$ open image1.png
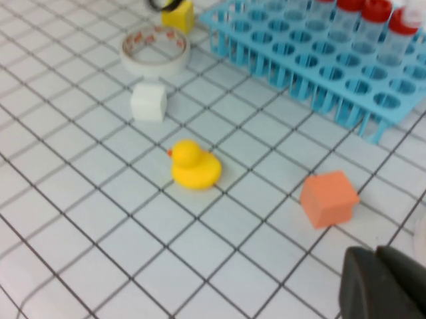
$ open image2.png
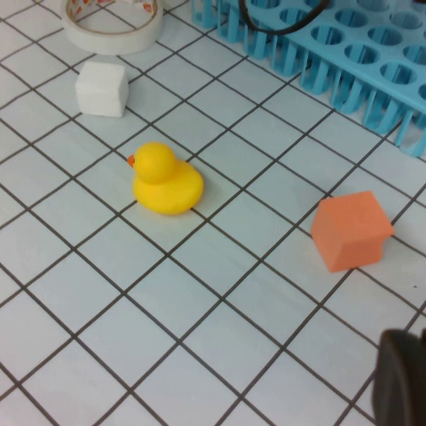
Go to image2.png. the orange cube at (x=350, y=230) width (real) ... 5.0 centimetres
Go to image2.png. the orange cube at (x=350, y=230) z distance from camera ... 33.3 centimetres
